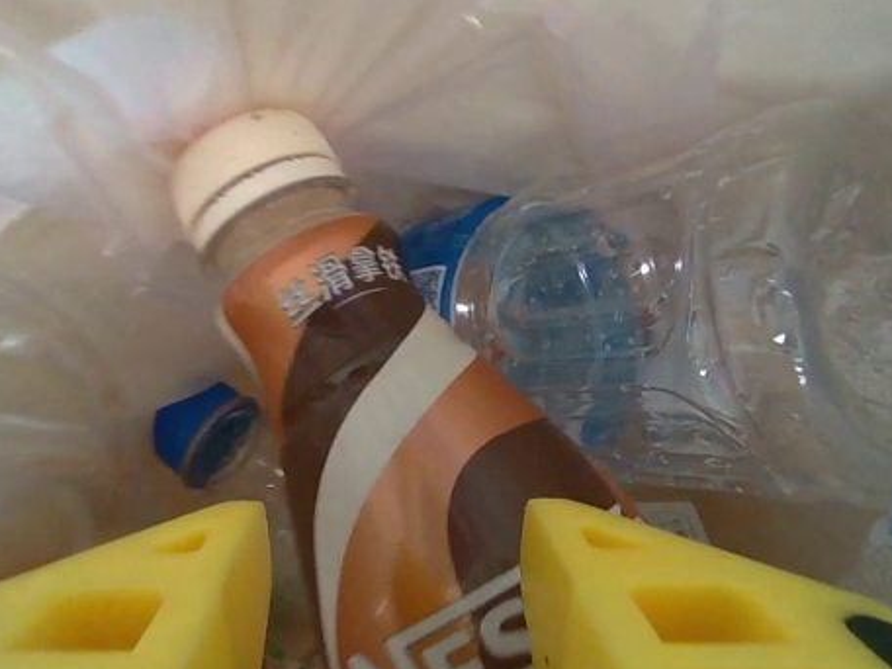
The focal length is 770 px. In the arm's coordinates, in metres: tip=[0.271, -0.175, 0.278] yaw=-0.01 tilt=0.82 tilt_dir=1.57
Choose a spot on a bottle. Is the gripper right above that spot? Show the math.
Bottle: at (415, 454)
Where the gripper would land: (395, 541)
Offset right in the image ≈ 0.003 m
Offset up in the image ≈ 0.012 m
Image right, in the arm's axes = (cos(yaw), sin(yaw)) = (cos(-0.01), sin(-0.01)) = (1.000, -0.010)
Image up, in the arm's axes = (-sin(yaw), cos(yaw)) = (0.010, 1.000)
Move = offset right × image right + offset up × image up = 0.003 × (1.000, -0.010) + 0.012 × (0.010, 1.000) = (0.003, 0.012) m
Goal = tip + move = (0.271, -0.175) + (0.003, 0.012) = (0.274, -0.163) m
Distance to move = √(0.003² + 0.012²) = 0.012 m
Lined up (within 0.02 m)? 0.012 < 0.02, so yes
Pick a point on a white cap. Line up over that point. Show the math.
White cap: at (263, 151)
Where the gripper would land: (395, 541)
Offset right in the image ≈ -0.022 m
Offset up in the image ≈ 0.062 m
Image right, in the arm's axes = (cos(yaw), sin(yaw)) = (cos(-0.01), sin(-0.01)) = (1.000, -0.010)
Image up, in the arm's axes = (-sin(yaw), cos(yaw)) = (0.010, 1.000)
Move = offset right × image right + offset up × image up = -0.022 × (1.000, -0.010) + 0.062 × (0.010, 1.000) = (-0.021, 0.062) m
Goal = tip + move = (0.271, -0.175) + (-0.021, 0.062) = (0.250, -0.113) m
Distance to move = √((-0.021)² + 0.062²) = 0.065 m
Lined up already (within 0.02 m)? 0.065 ≥ 0.02, so no
